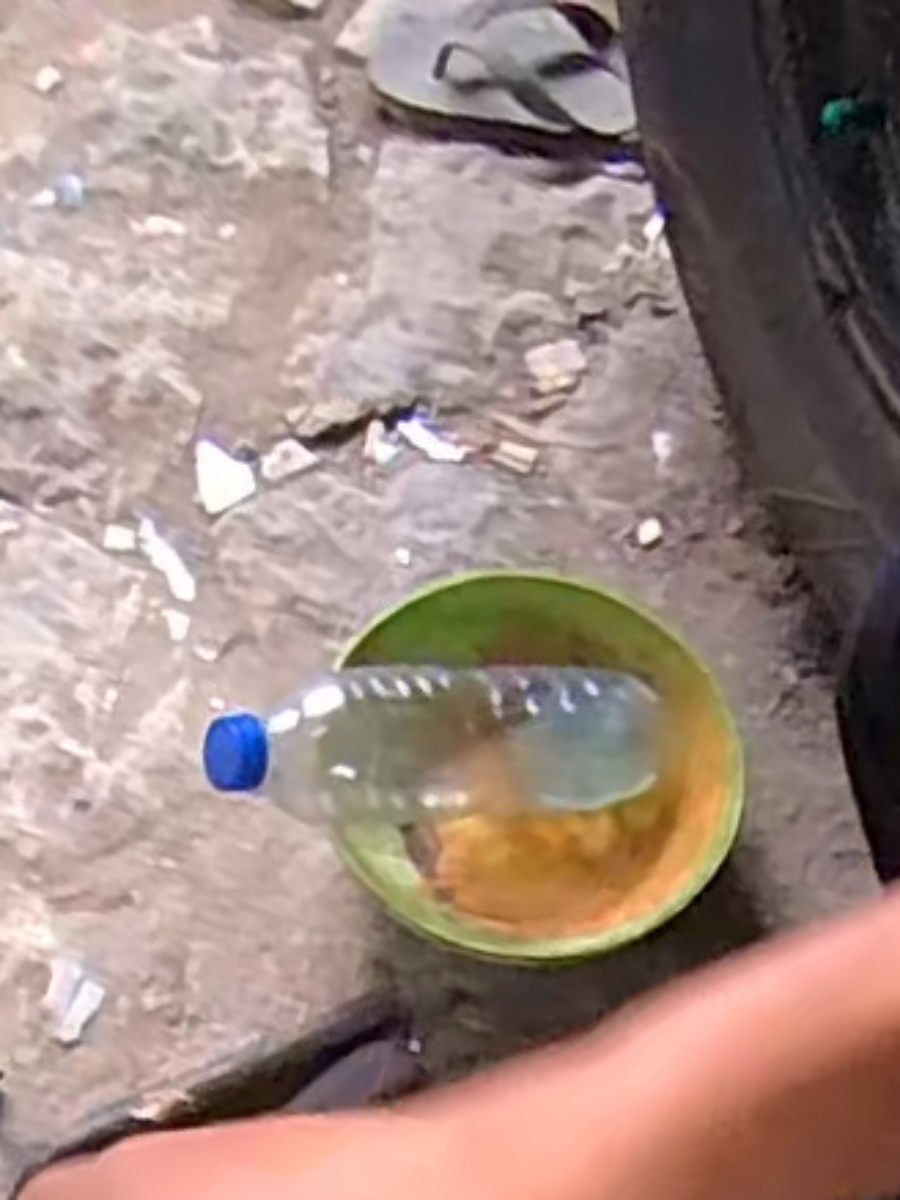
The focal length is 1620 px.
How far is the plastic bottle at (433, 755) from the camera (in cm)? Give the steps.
Endpoints: (200, 747), (663, 744)
Real span: about 20.7 cm
Apparent span = sqrt((663 - 200)^2 + (747 - 744)^2) = 463 px
Depth = focal length * real span / apparent span = 1620 * 20.7 / 463 = 72.4 cm
